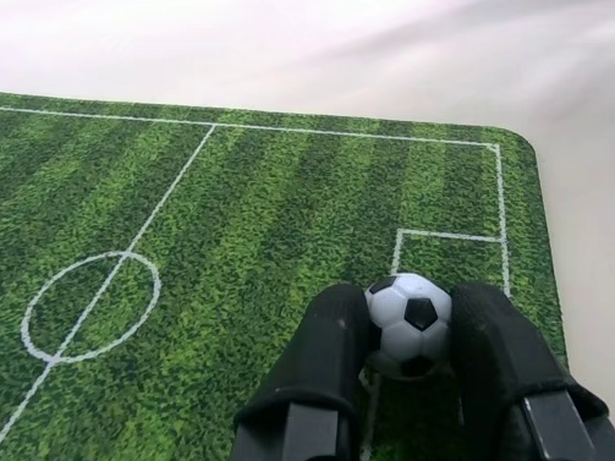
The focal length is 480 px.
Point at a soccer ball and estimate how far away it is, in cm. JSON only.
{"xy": [408, 322], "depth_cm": 9.2}
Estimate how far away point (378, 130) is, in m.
0.178
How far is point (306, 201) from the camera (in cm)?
15.1
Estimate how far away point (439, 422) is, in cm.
9.8
